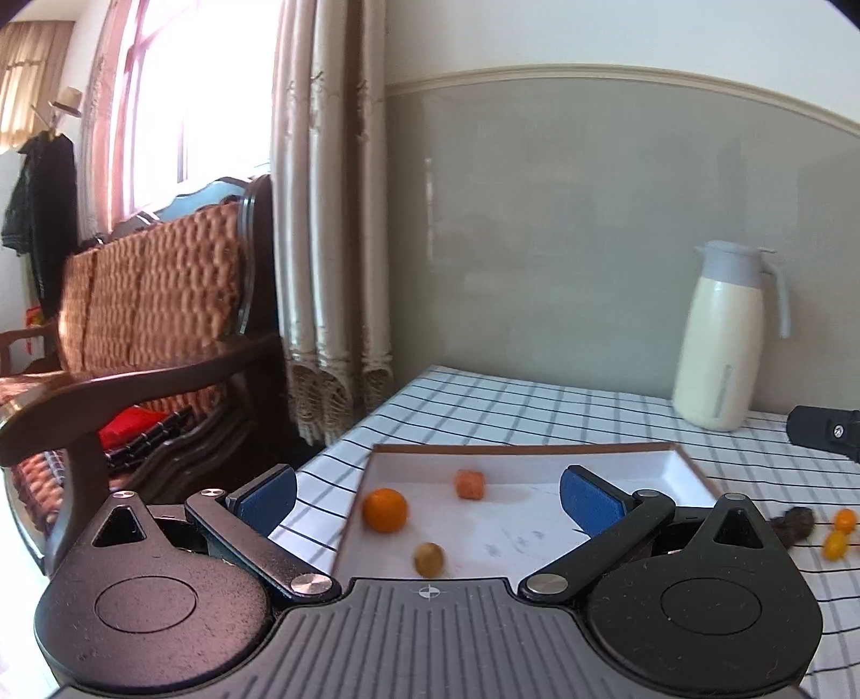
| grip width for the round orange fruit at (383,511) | 3.9 cm. |
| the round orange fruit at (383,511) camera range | 31.8 cm. |
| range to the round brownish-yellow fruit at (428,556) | 27.4 cm. |
